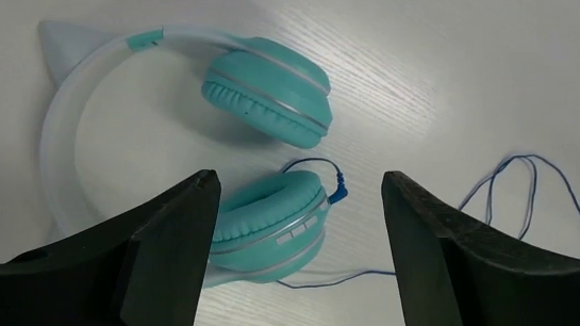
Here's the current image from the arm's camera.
Query: For the pale headband at [65, 111], what's the left/right correction for the gripper?
A) left by 15.9 centimetres
B) right by 15.9 centimetres
Result: A
